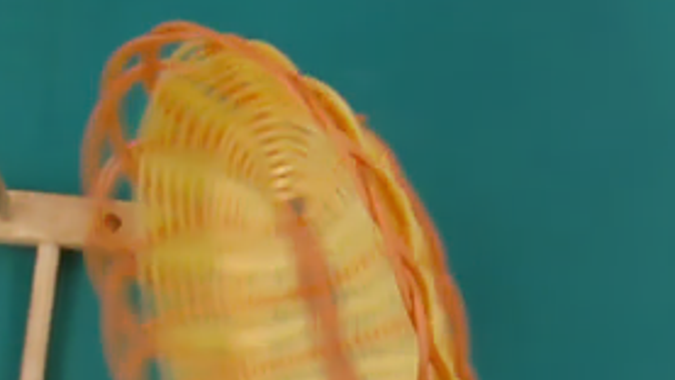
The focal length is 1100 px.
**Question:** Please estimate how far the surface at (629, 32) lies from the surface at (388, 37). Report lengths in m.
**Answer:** Approx. 0.14 m

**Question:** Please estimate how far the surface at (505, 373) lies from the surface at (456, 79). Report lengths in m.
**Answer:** Approx. 0.15 m

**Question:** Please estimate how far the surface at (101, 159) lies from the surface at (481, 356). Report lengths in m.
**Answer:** Approx. 0.20 m

